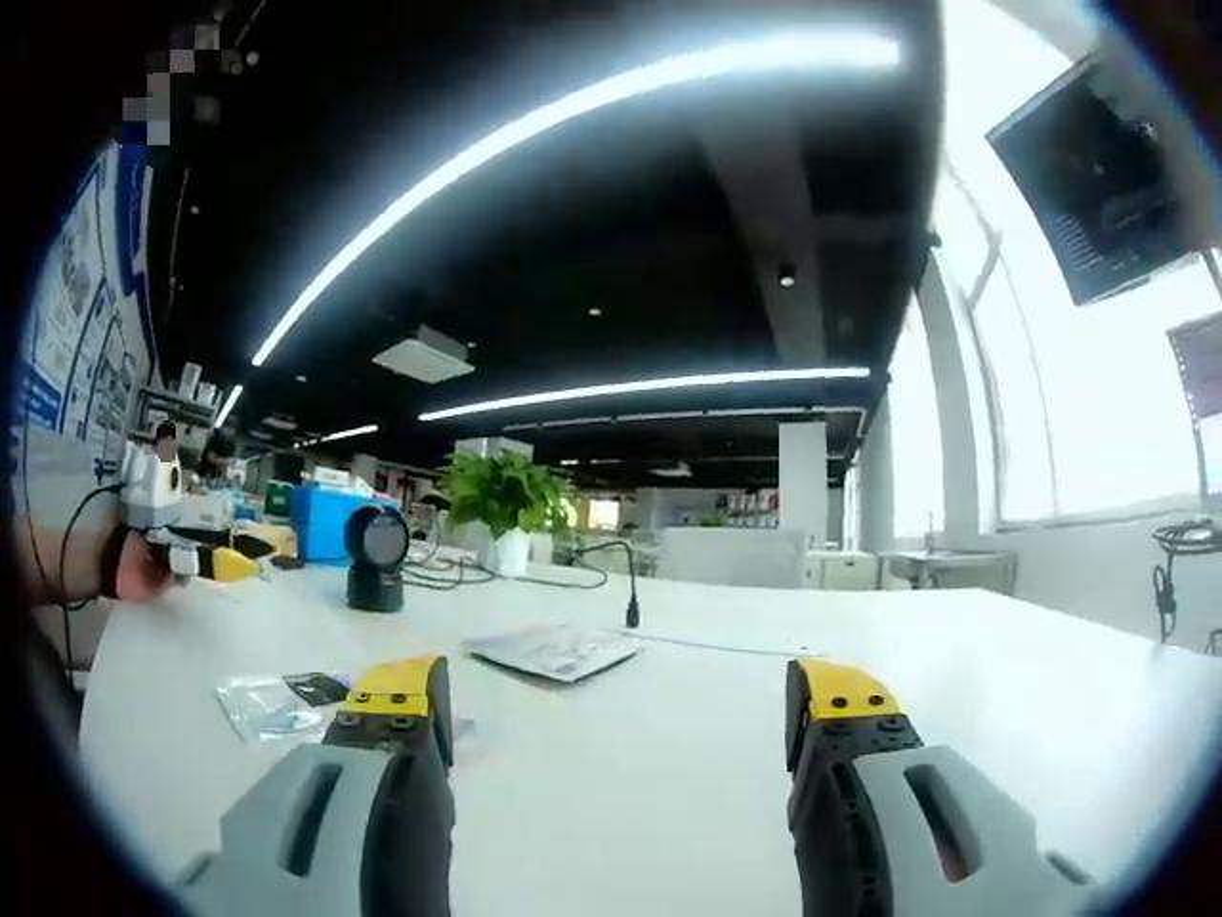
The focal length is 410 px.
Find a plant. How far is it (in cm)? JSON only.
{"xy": [503, 491], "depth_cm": 92.3}
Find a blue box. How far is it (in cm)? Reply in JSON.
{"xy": [319, 511], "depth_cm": 60.5}
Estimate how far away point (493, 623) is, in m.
0.47
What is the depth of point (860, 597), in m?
0.76
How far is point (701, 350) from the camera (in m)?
3.75
